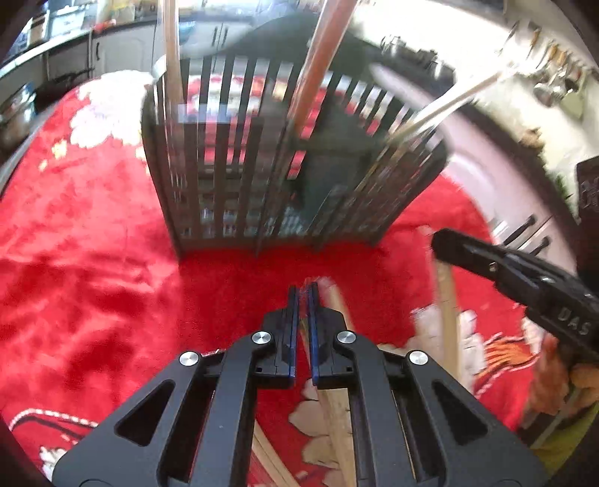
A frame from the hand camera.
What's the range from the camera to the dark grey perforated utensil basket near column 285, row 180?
Approximately 5 inches

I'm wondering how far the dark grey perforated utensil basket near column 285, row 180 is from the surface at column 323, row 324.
Approximately 3 inches

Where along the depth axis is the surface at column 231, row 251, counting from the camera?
Approximately 6 inches

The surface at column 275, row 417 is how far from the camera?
Approximately 4 inches

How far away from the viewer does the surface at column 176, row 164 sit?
Approximately 3 inches

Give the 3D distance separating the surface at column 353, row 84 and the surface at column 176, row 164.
Approximately 5 inches

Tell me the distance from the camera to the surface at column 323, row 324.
Approximately 3 inches

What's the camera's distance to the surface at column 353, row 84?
Approximately 6 inches

